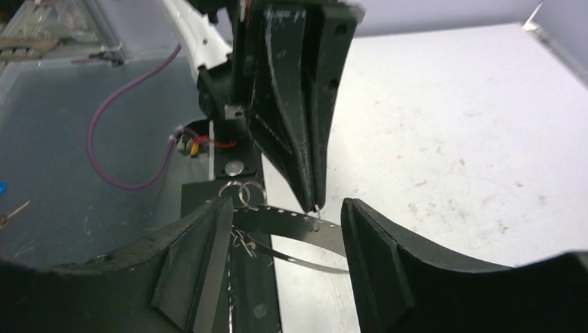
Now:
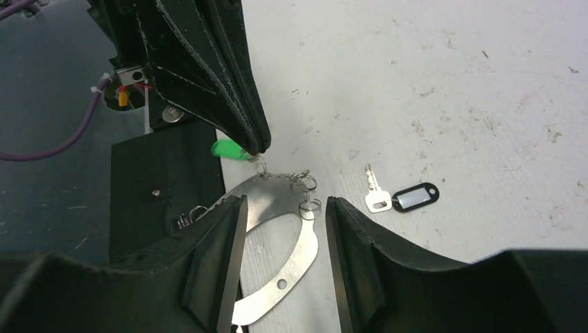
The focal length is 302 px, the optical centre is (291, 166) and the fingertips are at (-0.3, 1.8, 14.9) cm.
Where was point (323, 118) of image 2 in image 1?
[346, 190]
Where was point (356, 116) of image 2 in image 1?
[369, 192]
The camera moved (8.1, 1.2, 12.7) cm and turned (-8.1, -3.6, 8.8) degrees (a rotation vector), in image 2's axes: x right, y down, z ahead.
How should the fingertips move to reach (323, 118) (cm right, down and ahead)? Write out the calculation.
In image 1: (346, 190)
Lens distortion: small
Without the rotation = (346, 190) rotated by (8.1, 3.6, -8.8) degrees = (366, 137)
Disparity in x = 366 - 323 = 43 px
Pixels from centre = 366 - 291 = 75 px
Depth = (focal length × move right - pixels from centre × move ahead) / disparity = (302 × 8.1 - 75 × 12.7) / 43 = (2446.2 - 952.5) / 43 = 1493.7 / 43 = 34.7 cm
Right of the camera = (x - centre x) × depth / focal length = (323 - 291) × 34.7 / 302 = 3.7 cm
Down from the camera = (y - centre y) × depth / focal length = (118 - 166) × 34.7 / 302 = -5.5 cm
Offset = (right, down, depth) - fingertips = (3.7, -5.5, 34.7) - (-0.3, 1.8, 14.9) = (4.0, -7.3, 19.8) cm
Would closing now pinch that exact spot? no
